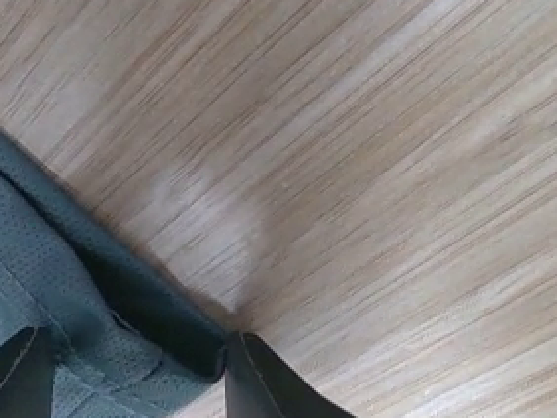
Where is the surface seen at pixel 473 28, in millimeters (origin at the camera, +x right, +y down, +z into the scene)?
(26, -25, 114)

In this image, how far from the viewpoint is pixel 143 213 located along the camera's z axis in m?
0.135

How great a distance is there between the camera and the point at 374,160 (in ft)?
0.415

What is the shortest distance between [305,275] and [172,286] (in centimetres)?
2.4

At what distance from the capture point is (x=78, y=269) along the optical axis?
0.135m

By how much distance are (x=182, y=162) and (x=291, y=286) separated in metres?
0.031

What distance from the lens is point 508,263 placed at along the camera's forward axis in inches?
5.33

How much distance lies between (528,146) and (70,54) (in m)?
0.071

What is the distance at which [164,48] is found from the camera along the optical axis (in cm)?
11.8

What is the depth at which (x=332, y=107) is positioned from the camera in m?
0.122

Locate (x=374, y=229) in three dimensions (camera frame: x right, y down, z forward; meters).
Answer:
(0.016, 0.004, 0.133)

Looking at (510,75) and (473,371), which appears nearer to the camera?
(510,75)

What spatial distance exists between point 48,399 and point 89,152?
0.047m

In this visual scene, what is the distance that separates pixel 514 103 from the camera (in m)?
0.120

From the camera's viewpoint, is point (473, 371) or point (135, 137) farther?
point (473, 371)

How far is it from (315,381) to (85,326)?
4.7 centimetres

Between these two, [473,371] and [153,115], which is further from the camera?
[473,371]

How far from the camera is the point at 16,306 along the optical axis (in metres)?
0.141

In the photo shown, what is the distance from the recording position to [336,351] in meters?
0.149

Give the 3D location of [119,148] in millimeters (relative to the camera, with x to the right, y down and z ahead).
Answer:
(-27, -10, 128)
